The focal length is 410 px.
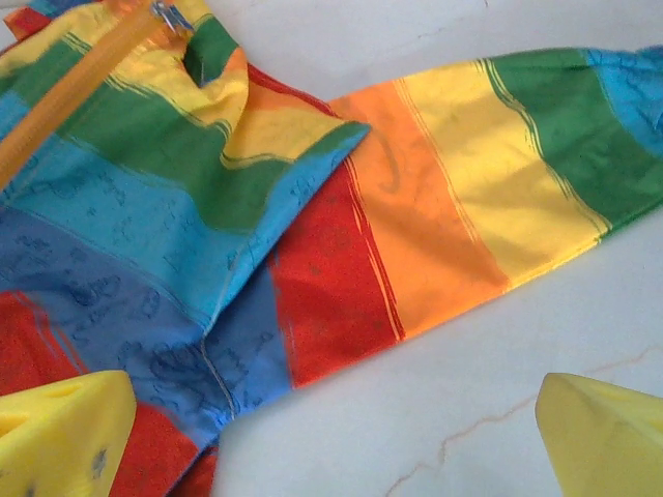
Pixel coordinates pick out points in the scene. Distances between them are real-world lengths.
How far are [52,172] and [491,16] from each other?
0.34m

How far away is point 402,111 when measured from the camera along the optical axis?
27.7cm

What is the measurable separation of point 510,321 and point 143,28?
0.993 feet

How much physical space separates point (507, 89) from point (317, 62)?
0.15 metres

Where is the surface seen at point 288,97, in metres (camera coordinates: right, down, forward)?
(-0.030, -0.110, 0.296)

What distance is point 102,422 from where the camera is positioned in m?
0.08

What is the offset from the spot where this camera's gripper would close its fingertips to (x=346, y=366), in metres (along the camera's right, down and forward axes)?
(0.007, 0.023, 0.101)

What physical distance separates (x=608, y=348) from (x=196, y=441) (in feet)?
0.61

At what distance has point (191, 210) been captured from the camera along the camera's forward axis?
22.4 centimetres

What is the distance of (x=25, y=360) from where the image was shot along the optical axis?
0.665 ft

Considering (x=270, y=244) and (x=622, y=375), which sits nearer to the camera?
(x=622, y=375)

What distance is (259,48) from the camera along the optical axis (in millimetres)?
352

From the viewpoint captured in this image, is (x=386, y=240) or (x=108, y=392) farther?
(x=386, y=240)

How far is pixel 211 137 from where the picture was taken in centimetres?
26.1

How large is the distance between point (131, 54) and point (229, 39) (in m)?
0.08

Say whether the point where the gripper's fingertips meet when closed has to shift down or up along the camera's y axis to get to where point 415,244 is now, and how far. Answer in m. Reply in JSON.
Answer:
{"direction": "up", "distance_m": 0.036}

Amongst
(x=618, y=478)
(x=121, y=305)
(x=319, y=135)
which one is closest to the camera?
(x=618, y=478)

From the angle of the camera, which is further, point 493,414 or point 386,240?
point 386,240

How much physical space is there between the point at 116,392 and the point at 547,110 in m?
0.27

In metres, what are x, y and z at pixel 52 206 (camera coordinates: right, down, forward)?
(-0.180, -0.027, 0.261)

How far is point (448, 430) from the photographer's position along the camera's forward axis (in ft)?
0.58

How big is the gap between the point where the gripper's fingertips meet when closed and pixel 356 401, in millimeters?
103

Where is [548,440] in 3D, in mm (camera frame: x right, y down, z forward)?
(49, 43, 90)

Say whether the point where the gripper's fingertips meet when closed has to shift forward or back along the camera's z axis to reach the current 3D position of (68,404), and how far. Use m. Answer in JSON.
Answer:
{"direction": "back", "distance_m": 0.020}

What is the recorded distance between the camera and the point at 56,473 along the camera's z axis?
70mm

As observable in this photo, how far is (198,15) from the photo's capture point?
0.33 metres

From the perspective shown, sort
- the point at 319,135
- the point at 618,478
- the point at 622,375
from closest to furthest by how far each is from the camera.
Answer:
the point at 618,478 < the point at 622,375 < the point at 319,135
